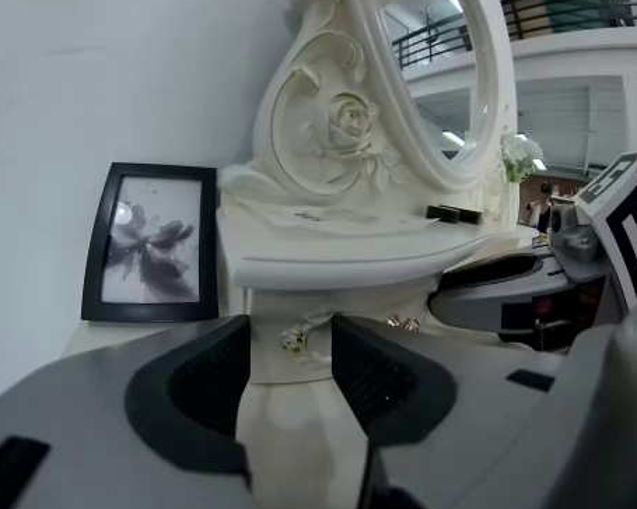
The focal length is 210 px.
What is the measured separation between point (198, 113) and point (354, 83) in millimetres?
178

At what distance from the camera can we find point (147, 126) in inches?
5.72

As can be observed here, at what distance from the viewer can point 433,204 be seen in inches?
13.15

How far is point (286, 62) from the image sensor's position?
5.84 inches

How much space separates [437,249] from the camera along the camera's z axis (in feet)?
0.435

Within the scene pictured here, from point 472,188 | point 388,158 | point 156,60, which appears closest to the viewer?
point 156,60

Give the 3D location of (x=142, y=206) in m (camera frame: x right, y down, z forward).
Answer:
(-0.161, -0.039, 0.150)

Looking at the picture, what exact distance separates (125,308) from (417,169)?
0.370 meters

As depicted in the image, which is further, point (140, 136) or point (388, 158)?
point (388, 158)

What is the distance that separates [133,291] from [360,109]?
0.271 m

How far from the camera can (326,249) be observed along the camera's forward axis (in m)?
0.103

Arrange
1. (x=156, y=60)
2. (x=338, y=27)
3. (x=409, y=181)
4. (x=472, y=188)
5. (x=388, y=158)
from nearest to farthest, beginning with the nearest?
(x=156, y=60), (x=338, y=27), (x=388, y=158), (x=409, y=181), (x=472, y=188)

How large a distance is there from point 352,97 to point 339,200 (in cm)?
11.4

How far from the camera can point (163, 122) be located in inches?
5.96

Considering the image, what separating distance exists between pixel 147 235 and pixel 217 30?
23.8 centimetres

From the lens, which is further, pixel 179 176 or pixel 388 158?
pixel 388 158

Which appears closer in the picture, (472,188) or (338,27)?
(338,27)

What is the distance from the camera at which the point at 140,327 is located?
134 mm

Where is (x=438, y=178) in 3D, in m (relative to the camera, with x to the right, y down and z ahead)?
(0.190, -0.111, 0.298)

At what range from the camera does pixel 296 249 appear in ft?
0.315

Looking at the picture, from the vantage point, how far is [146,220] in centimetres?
15.0

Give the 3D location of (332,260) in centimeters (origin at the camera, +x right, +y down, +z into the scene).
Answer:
(0.6, 0.3, 9.3)

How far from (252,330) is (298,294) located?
3.0 centimetres
